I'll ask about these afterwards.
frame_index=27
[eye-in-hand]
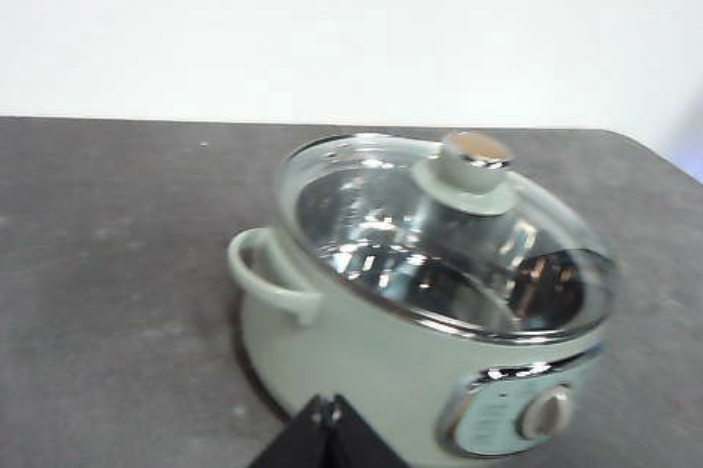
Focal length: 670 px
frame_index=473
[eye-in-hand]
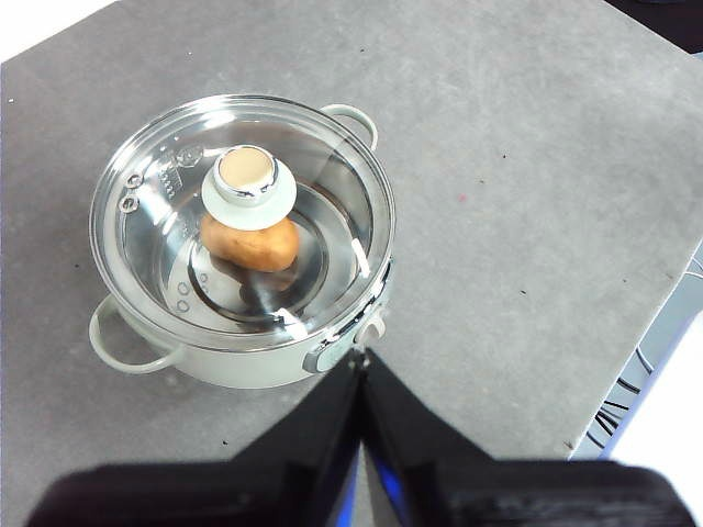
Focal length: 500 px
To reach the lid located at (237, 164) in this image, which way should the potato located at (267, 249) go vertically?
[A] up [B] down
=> A
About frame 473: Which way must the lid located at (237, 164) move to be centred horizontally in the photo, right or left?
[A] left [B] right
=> B
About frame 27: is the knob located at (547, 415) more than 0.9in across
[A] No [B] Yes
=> B
